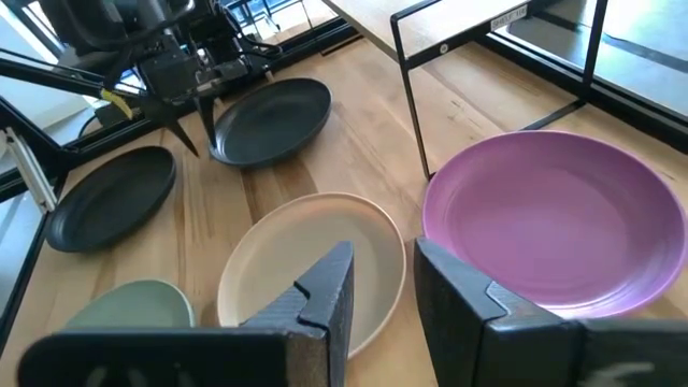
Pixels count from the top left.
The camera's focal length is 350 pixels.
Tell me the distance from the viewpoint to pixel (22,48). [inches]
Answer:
about 97.4 in
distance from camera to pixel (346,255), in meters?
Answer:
about 0.092 m
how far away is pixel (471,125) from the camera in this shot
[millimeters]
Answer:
about 424 mm
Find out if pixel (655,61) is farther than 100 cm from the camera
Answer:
yes
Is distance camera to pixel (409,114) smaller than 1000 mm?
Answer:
yes
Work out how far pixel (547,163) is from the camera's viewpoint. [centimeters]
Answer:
about 34.4 cm
